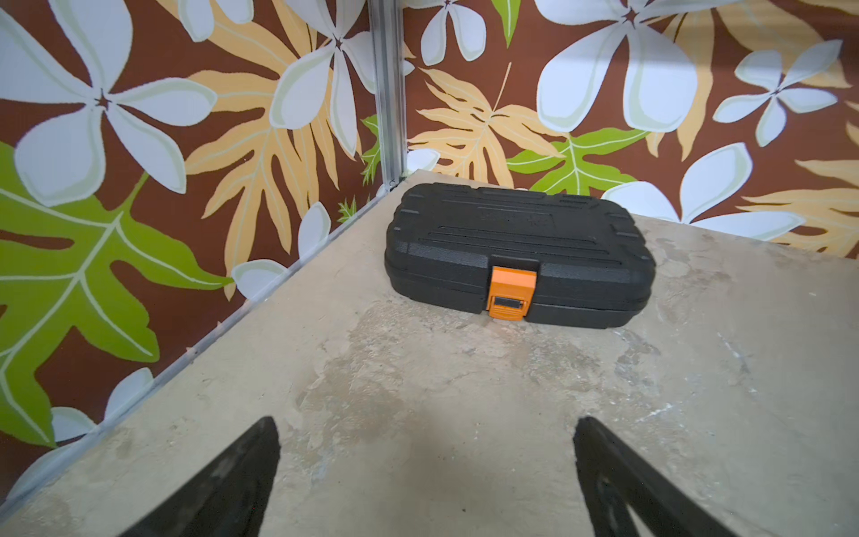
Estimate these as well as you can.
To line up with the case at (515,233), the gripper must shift right.
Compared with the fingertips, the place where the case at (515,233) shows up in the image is higher.
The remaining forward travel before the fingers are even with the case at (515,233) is 0.200 m.
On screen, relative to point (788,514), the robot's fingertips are higher.
